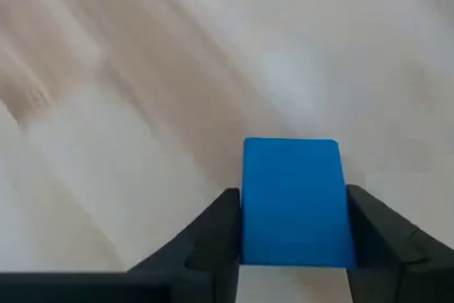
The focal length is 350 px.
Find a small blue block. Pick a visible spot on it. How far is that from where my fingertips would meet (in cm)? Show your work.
Where the fingertips would meet: at (284, 205), depth ~ 10.9 cm
Small blue block: at (296, 224), depth ~ 9.1 cm
Forward = object depth - fingertip depth = 9.1 - 10.9 = -1.8 cm
Right of the fingertips ~ 0.1 cm
Down from the fingertips ~ 0.2 cm
Distance = sqrt(forward**2 + right**2 + down**2) = sqrt((-1.8)**2 + 0.1**2 + 0.2**2) = 1.8 cm
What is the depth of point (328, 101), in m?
0.135
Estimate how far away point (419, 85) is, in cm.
13.4
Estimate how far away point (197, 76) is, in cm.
14.0
